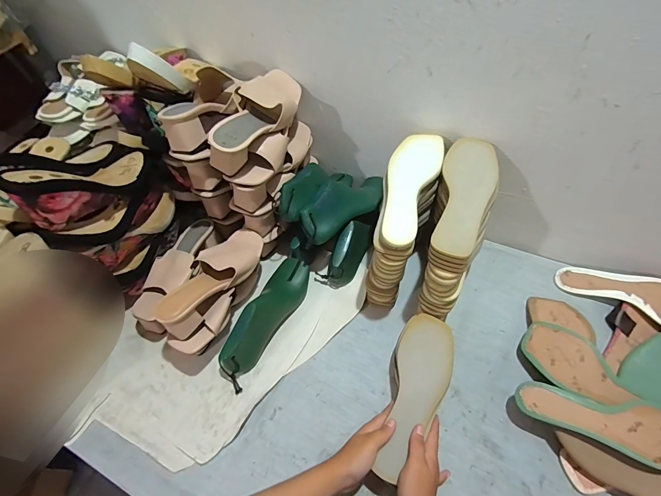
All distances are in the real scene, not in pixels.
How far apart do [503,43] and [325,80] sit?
292mm

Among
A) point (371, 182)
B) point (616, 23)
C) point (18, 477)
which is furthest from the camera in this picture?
point (18, 477)

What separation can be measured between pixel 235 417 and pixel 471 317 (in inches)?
17.97

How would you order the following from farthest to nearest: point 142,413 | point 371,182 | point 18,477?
point 18,477 > point 371,182 > point 142,413

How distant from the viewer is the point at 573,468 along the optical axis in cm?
49.7

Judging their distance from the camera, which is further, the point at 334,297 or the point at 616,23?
the point at 334,297

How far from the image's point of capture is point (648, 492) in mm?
451

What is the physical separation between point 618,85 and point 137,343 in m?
0.858

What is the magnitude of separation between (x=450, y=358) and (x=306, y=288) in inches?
11.82

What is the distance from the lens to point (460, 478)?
506mm

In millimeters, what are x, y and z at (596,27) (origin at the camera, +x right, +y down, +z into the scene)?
(306, -253, 396)

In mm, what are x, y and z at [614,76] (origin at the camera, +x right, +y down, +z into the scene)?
(350, -211, 424)

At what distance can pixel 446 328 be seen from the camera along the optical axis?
1.799 ft

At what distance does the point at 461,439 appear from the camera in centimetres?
53.7

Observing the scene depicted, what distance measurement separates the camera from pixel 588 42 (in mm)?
410

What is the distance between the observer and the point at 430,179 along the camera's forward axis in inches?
21.37

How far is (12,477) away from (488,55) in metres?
1.723

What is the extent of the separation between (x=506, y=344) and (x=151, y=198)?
70.9 cm

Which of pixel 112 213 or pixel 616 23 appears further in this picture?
pixel 112 213

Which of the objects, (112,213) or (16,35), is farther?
(16,35)

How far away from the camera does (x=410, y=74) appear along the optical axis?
544mm

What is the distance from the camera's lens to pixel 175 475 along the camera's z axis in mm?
527

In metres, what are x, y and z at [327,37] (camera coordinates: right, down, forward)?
(-0.004, -0.342, 0.560)
